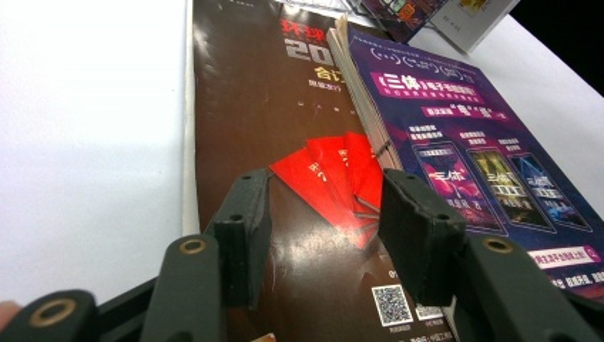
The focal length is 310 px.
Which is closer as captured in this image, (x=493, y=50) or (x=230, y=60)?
(x=230, y=60)

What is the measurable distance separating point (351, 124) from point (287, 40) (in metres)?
0.089

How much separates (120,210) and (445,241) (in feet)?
0.397

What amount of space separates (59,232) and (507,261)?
14.1cm

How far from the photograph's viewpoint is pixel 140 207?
13.0cm

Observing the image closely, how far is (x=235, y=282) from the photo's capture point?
0.239 ft

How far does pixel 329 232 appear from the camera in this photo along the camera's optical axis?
148mm

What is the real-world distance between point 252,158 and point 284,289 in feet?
0.217

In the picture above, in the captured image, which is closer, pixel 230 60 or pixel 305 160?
pixel 305 160

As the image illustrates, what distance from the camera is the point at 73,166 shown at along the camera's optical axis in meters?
0.130

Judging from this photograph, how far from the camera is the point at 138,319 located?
6.1 centimetres

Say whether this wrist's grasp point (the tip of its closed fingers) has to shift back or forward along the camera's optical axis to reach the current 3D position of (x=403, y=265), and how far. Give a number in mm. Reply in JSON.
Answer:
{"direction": "back", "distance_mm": 28}

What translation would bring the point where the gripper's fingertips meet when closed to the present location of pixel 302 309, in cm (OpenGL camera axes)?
(-0.9, -4.8, -1.0)

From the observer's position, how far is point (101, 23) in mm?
185

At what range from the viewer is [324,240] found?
5.72 inches

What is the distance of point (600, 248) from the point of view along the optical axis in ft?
0.672

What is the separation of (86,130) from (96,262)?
2.54 inches

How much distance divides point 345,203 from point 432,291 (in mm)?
88

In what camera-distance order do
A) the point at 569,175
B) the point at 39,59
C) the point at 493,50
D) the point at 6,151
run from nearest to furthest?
the point at 6,151, the point at 39,59, the point at 569,175, the point at 493,50

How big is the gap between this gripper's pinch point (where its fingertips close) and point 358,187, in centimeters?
6.2

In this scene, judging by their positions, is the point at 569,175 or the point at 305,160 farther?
the point at 569,175

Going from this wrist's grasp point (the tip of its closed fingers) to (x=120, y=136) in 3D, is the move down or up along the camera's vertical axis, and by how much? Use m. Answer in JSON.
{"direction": "up", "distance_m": 0.024}

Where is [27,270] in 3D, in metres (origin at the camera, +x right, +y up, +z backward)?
(-0.093, -0.034, -0.104)

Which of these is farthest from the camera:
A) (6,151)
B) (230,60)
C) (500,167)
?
(500,167)

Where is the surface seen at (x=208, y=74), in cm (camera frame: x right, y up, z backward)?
(-5.5, 5.7, -18.3)

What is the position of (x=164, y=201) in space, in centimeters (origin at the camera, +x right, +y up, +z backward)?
(-6.0, -1.3, -13.5)

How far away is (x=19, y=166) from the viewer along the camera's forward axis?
122 millimetres
